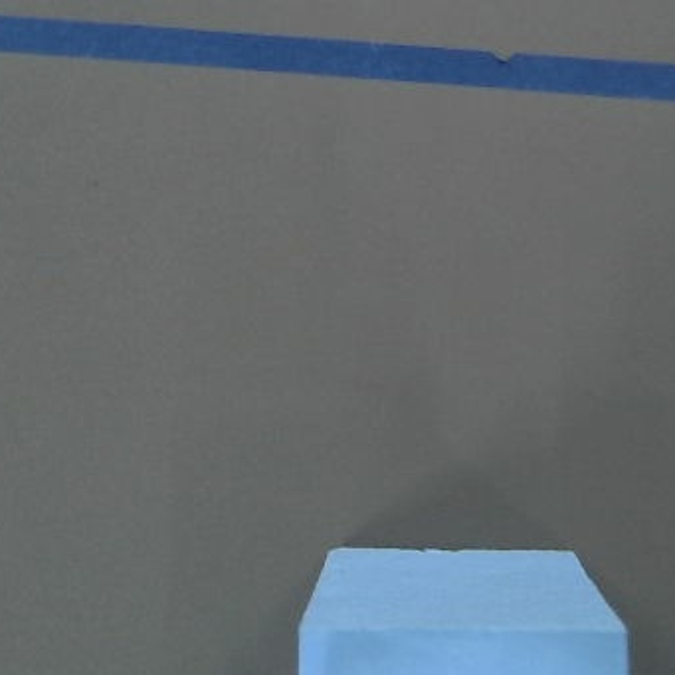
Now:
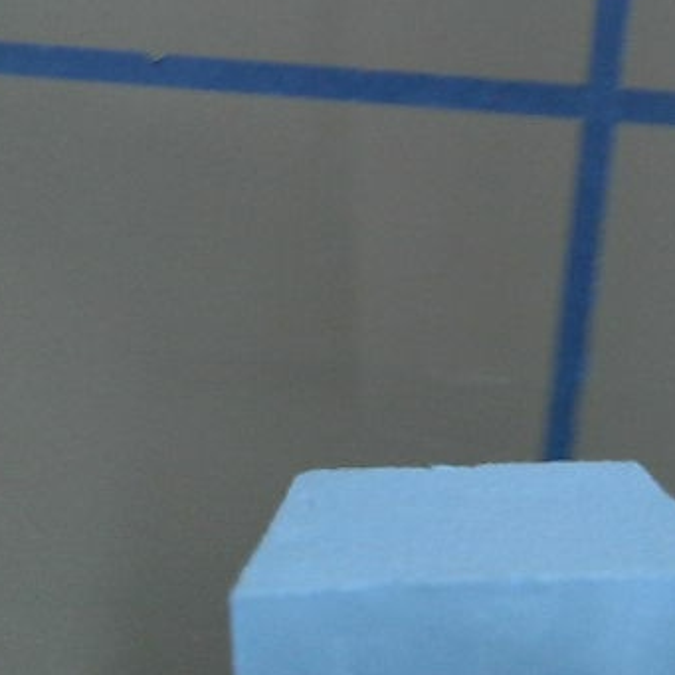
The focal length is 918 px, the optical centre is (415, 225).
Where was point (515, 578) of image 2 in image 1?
moved
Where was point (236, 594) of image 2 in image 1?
moved
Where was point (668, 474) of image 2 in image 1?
out of view
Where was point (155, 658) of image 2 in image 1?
out of view
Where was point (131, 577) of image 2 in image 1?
hidden
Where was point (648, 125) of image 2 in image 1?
out of view
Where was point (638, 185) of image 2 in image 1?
out of view
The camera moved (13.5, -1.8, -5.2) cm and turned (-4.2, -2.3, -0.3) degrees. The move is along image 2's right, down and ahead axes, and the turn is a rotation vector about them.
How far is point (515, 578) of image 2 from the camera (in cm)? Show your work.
Match in image 1: it moved, so can't triangulate
Estimated depth ≈ 11.4 cm
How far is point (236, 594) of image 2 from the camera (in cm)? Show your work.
Match in image 1: it moved, so can't triangulate
Estimated depth ≈ 11.4 cm
